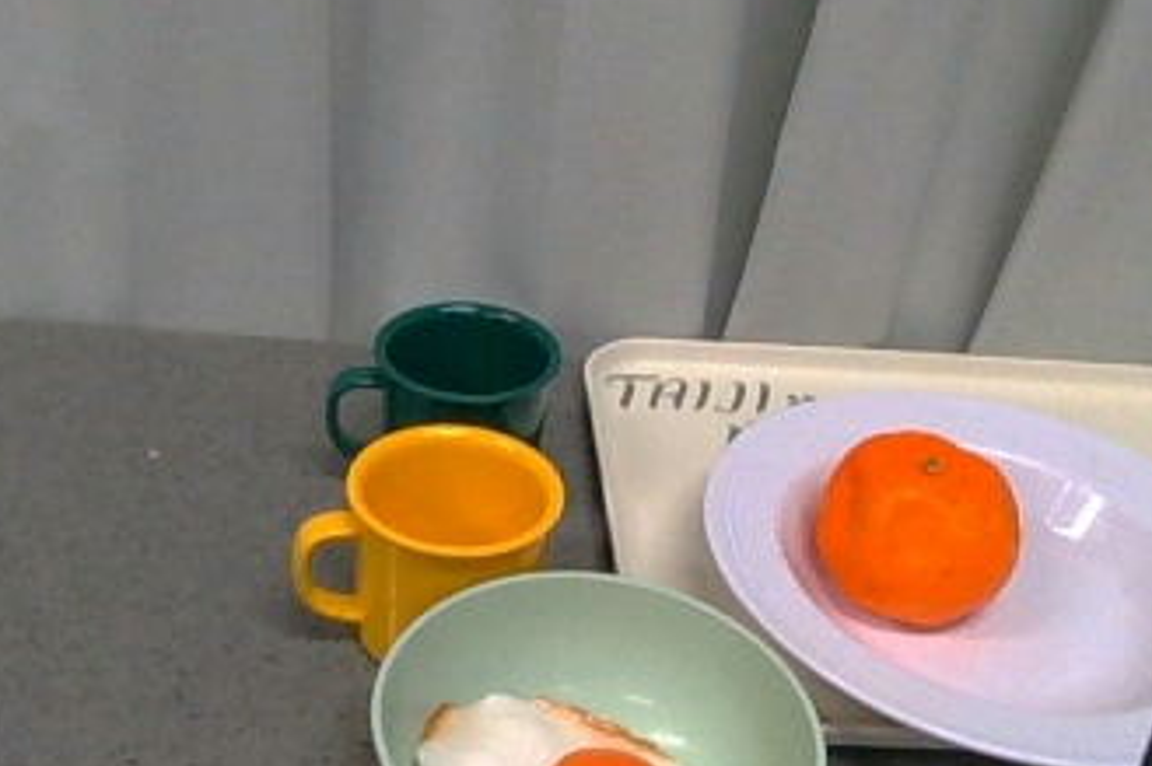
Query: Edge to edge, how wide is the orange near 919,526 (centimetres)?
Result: Looks like 7.3 centimetres.
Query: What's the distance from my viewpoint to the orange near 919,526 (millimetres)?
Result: The camera is 512 millimetres from the orange near 919,526.
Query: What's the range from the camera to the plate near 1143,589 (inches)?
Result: Estimated at 22.2 inches.
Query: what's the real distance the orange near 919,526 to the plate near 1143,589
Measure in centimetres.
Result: Estimated: 12.6 centimetres.
